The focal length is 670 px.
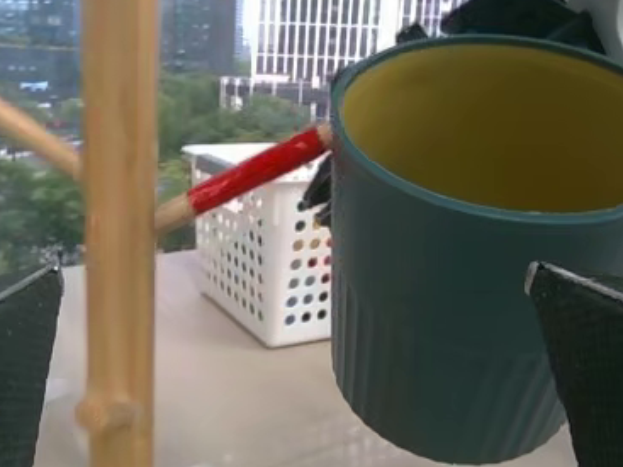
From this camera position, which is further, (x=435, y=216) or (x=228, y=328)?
(x=228, y=328)

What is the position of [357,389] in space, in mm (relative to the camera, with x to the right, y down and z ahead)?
(14, 50, 215)

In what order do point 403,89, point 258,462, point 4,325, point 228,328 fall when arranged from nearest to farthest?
point 4,325, point 403,89, point 258,462, point 228,328

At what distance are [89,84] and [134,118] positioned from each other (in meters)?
0.015

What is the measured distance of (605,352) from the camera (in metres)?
0.084

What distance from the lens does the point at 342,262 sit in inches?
7.59

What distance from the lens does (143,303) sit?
0.619 ft

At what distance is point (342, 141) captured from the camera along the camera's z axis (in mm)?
173

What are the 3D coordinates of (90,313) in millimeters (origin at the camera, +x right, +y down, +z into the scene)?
(-65, 24, 192)

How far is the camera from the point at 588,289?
0.090 metres

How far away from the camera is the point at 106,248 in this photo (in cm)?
18.1

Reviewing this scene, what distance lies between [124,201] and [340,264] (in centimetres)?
6.3

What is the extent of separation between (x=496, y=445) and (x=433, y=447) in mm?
18

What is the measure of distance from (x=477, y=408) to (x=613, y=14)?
12.5 cm

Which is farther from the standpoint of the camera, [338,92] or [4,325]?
[338,92]

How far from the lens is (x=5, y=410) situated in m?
0.073

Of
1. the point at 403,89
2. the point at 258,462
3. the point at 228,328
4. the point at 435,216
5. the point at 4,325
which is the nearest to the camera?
the point at 4,325

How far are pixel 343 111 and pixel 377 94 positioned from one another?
1.6cm

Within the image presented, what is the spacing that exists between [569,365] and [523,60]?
4.56 inches

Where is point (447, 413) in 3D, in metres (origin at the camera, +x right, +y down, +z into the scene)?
(0.037, 0.050, 0.188)

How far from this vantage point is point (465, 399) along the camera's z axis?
18.2cm

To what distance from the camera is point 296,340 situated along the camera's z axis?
525 millimetres

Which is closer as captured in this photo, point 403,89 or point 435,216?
point 435,216
